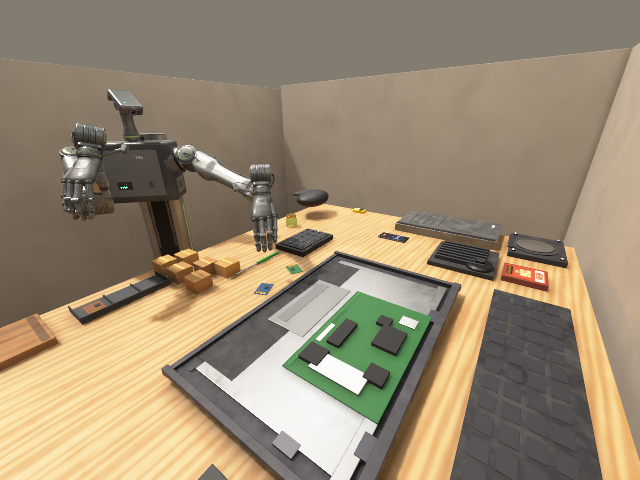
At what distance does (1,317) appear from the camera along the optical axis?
5.948 feet

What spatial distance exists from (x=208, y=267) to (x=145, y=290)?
23.7 centimetres

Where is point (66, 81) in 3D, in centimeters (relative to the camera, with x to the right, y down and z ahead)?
(-166.0, -103.8, 182.5)

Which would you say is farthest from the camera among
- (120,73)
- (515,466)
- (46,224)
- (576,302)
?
(120,73)

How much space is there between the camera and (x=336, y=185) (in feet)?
9.967

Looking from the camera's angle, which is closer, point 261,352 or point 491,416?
point 491,416

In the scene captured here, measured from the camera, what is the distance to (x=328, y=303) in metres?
0.934

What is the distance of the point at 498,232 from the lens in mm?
1479

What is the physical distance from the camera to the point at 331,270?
1.152 meters

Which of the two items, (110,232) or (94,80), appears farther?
(110,232)

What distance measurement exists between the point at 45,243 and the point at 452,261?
2559mm

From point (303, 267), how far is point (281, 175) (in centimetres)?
264.2

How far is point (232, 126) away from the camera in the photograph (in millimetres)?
2910

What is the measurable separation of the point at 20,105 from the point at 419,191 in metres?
2.876

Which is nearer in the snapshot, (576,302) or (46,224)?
(576,302)

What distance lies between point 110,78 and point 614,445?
2995mm

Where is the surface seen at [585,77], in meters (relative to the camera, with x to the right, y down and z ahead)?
(1.647, -1.008, 1.729)

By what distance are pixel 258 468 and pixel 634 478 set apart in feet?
2.253

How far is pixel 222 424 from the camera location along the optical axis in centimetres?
56.3

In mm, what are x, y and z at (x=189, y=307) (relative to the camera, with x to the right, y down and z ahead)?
(-465, 241, 993)

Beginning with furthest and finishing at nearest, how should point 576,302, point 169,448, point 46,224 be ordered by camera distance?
point 46,224
point 576,302
point 169,448

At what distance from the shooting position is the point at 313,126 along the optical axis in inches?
116.52

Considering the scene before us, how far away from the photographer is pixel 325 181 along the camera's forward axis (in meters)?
3.104
